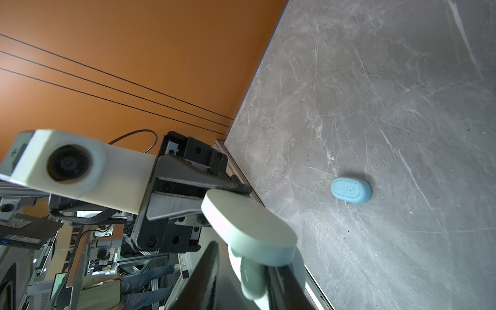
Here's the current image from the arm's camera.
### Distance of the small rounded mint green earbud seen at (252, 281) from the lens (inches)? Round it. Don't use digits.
three inches

